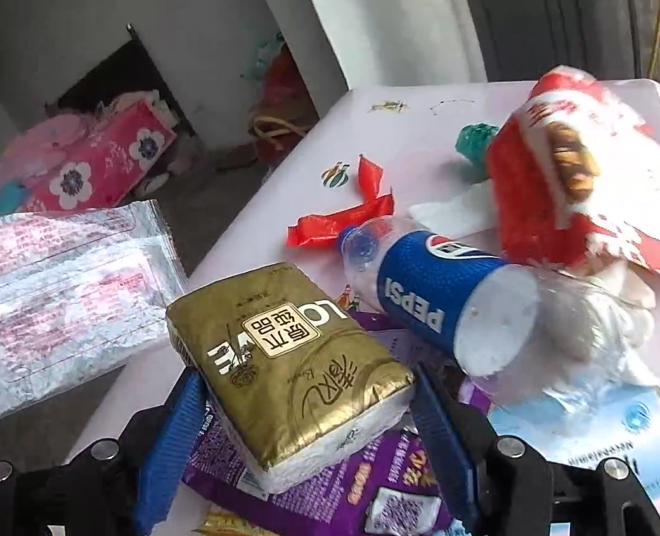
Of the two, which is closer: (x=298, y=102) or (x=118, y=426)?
(x=118, y=426)

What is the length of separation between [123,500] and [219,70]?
2.058 m

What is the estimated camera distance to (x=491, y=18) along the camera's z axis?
2.343 feet

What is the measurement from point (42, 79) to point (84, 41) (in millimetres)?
853

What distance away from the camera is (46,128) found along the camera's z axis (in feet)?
5.926

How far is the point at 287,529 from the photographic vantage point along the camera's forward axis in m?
0.167

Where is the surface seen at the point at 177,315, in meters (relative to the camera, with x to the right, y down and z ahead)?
(-0.052, 0.016, 0.125)

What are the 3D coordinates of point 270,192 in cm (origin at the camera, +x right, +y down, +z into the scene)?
(-7.4, -9.6, 48.0)

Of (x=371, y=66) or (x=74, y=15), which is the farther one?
(x=74, y=15)

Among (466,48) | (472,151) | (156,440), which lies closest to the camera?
(156,440)

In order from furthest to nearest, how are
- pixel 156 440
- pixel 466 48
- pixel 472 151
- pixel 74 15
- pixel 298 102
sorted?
pixel 74 15 > pixel 298 102 > pixel 466 48 > pixel 472 151 > pixel 156 440

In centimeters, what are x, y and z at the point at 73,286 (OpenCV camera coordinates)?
(-11.1, 0.8, 14.2)

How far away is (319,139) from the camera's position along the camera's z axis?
1.803 feet

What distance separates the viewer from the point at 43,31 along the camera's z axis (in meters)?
1.880

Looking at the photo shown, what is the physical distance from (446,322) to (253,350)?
103 millimetres

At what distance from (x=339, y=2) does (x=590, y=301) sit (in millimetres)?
770

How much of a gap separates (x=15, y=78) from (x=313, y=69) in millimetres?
3445

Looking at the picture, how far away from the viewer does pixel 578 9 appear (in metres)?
0.592

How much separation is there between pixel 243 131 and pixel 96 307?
203.8cm

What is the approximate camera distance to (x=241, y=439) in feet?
0.303

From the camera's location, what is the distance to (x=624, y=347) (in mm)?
117

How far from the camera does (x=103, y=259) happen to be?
0.502 feet

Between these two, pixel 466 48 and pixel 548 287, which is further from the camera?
pixel 466 48
